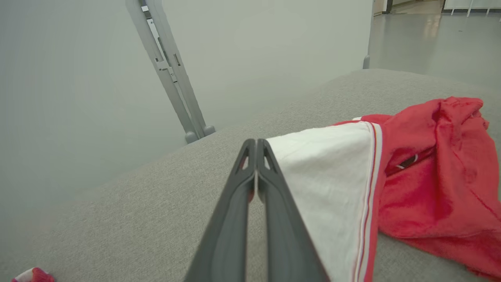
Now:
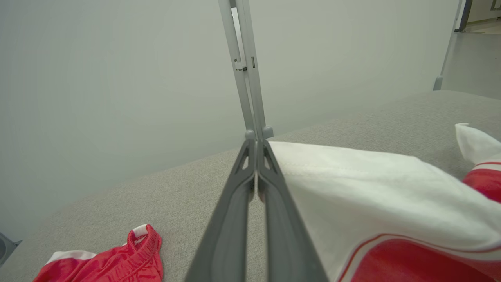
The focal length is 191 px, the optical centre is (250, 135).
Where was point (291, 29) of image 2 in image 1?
[212, 21]
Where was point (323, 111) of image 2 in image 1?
[263, 102]
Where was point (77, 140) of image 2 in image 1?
out of view
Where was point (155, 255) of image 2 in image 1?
out of view
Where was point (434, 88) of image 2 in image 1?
[364, 67]
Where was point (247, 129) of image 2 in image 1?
[186, 132]
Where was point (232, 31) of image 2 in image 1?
[146, 29]
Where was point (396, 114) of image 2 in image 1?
[316, 98]
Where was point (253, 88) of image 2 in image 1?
[184, 88]
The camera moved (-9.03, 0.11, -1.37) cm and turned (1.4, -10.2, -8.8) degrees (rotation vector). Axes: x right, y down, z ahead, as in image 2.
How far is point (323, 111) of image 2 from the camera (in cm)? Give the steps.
Same point in image 1: (263, 102)
Lens distortion: small
Without the rotation = (263, 102) rotated by (-1.4, 10.2, 8.8) degrees = (302, 111)
Shift in x = 302 − 323 = -21 px
Pixels from centre = 302 − 250 = 52 px
Depth = (focal length × move right − pixels from centre × move ahead) / shift = (191 × (-9.03) − 52 × (-1.37)) / (-21) = (-1724.73 − (-71.24)) / (-21) = -1653.49 / (-21) = 78.7 cm
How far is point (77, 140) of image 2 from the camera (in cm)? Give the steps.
Same point in image 1: out of view, so can't triangulate
Depth by eye ≈ 58.7 cm
